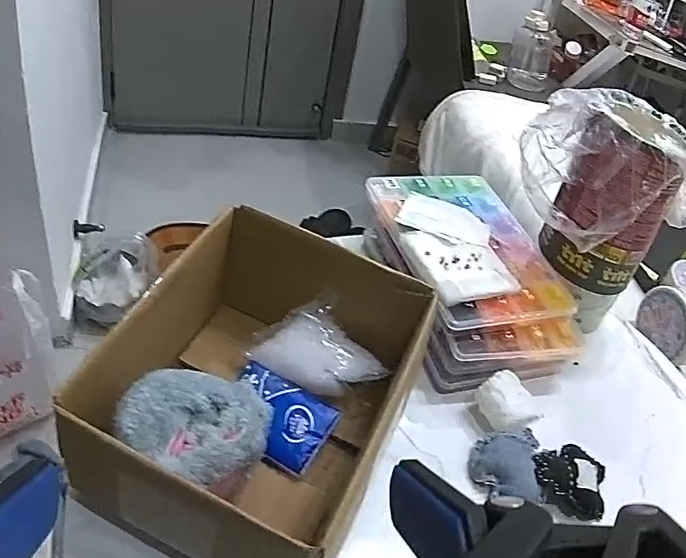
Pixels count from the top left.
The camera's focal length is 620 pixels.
Prompt: Camera-to-pixel 1,331 range? Measure in feet. Answer in JSON.
Response: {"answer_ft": 3.3}

Prompt: Compute the depth of pixel 77,154 in camera coordinates. Measure in feet. Answer in JSON.
Response: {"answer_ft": 4.6}

Prompt: what is distance of pixel 68,46 to the camera
Measure in feet. Answer in JSON.
Response: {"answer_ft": 4.0}

